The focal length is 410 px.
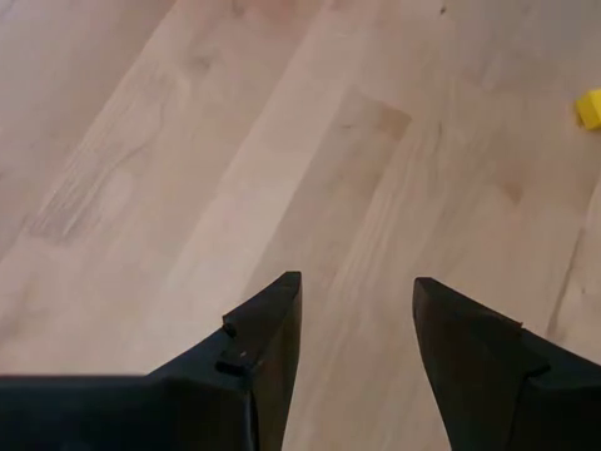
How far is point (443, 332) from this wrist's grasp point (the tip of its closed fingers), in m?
0.027

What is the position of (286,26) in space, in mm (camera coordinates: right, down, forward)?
(-10, -143, 293)

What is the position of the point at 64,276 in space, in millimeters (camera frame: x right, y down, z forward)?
(-143, 31, 253)

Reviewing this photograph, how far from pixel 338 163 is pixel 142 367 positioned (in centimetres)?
17.5

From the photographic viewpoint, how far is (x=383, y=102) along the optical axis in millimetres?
282

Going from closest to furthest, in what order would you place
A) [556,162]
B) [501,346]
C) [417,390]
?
[501,346] < [417,390] < [556,162]

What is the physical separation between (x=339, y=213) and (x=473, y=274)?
96 millimetres

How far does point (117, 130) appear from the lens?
274 mm

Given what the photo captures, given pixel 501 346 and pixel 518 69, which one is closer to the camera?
pixel 501 346

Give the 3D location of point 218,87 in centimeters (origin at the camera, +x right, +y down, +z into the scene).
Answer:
(-5.6, -9.5, 28.2)

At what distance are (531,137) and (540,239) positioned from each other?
74 millimetres

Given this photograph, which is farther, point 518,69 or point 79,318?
point 518,69

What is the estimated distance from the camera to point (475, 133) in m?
0.278

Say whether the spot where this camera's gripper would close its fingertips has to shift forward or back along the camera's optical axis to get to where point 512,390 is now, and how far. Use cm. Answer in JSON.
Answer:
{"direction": "back", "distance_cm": 4.8}

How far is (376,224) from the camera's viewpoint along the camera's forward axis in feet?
0.862

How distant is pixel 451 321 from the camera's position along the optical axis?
0.268 feet

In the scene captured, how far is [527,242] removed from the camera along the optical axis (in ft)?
0.860

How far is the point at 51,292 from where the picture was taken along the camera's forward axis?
25.1 centimetres

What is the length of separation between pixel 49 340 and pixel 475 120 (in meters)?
0.308

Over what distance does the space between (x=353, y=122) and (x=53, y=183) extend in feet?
0.653

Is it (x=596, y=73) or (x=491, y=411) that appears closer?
(x=491, y=411)

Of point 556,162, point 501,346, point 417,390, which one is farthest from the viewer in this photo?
point 556,162

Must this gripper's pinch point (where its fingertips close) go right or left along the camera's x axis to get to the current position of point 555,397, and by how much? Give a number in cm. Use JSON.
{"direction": "right", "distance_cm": 1.7}

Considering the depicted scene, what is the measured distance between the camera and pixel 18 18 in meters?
0.289

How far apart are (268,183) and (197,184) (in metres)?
0.046

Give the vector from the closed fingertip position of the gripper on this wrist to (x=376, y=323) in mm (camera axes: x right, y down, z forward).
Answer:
(31, 41, 141)

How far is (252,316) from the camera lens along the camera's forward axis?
0.268ft
